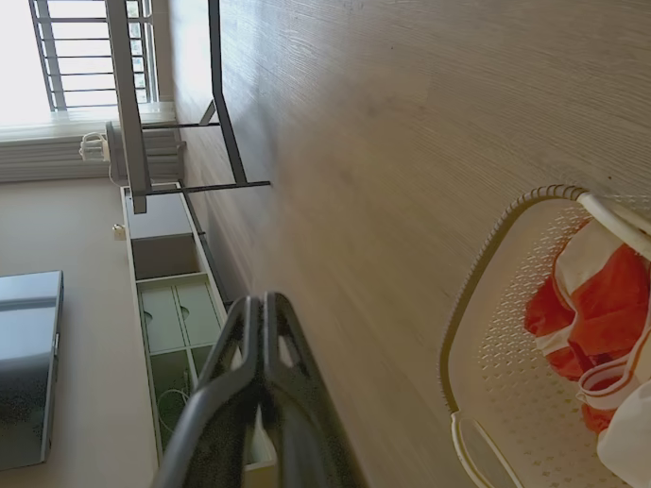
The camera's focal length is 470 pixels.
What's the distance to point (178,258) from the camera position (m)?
2.325 m
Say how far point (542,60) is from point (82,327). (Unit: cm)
224.2 cm
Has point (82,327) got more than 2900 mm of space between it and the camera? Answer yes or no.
no
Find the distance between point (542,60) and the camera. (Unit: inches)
25.3 in
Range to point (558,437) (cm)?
51.3 cm
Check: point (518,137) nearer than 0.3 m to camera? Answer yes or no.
no
